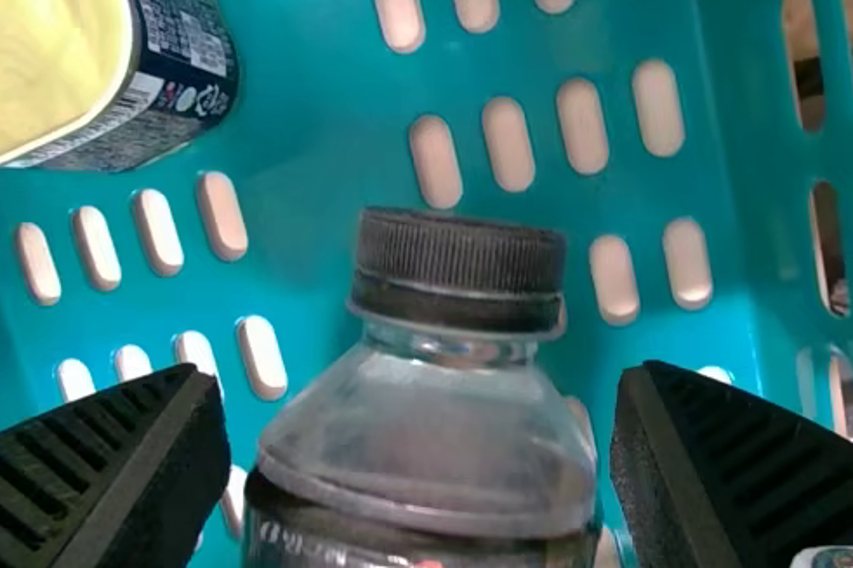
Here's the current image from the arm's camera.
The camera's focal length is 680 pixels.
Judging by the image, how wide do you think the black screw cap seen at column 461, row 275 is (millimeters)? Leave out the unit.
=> 19
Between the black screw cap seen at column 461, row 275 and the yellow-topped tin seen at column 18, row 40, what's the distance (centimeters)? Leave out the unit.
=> 8.8
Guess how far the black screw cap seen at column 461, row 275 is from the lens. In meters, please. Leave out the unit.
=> 0.114
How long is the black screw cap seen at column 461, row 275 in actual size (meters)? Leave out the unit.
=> 0.038
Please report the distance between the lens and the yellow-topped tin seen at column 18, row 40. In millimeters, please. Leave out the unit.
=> 117
